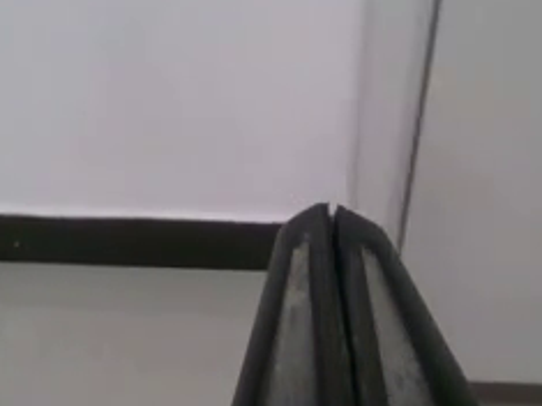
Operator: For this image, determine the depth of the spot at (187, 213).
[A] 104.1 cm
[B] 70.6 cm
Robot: [B] 70.6 cm
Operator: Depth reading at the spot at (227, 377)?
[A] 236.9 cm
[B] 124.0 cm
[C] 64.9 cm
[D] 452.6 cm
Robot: [C] 64.9 cm
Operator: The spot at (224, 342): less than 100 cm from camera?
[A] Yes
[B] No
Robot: [A] Yes
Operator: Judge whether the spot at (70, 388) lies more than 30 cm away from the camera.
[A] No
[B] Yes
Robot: [B] Yes
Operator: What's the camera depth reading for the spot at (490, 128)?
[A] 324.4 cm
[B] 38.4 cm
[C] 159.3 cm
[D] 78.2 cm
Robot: [B] 38.4 cm
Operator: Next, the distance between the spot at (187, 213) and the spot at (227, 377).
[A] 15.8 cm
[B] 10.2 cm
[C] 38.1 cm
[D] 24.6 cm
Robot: [A] 15.8 cm
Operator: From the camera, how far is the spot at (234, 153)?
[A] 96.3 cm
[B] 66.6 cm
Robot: [B] 66.6 cm
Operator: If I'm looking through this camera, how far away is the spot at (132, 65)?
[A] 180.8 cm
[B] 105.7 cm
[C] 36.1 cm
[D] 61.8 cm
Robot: [D] 61.8 cm
